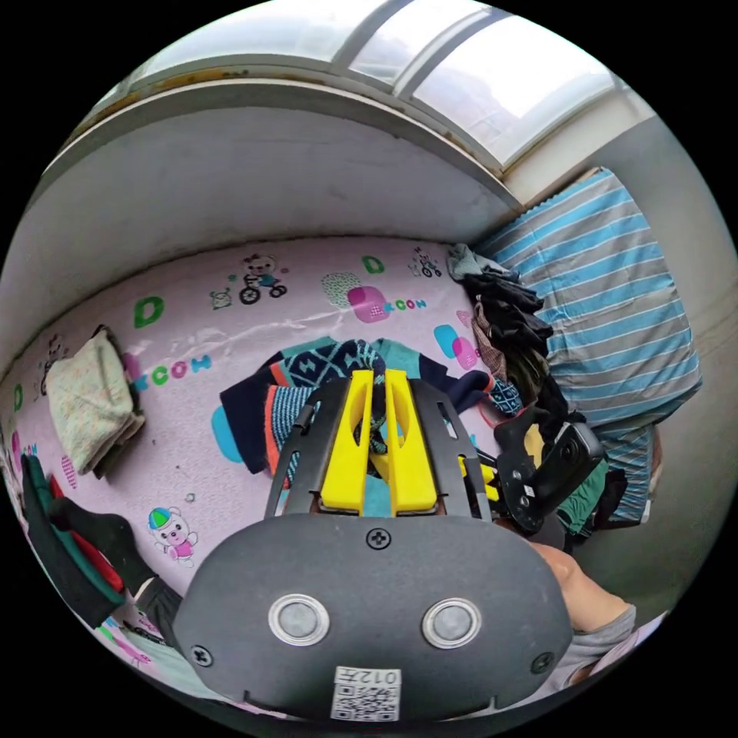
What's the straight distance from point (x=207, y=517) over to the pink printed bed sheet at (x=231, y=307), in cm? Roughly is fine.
Approximately 51 centimetres.
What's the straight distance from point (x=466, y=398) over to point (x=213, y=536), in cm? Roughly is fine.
Approximately 85 centimetres.
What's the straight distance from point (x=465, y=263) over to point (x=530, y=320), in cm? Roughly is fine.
Approximately 44 centimetres.
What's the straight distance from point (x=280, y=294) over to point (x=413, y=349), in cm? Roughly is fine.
Approximately 45 centimetres.
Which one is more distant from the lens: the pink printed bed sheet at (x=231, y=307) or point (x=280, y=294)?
Point (x=280, y=294).
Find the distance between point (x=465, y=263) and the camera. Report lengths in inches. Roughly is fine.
Approximately 38 inches.
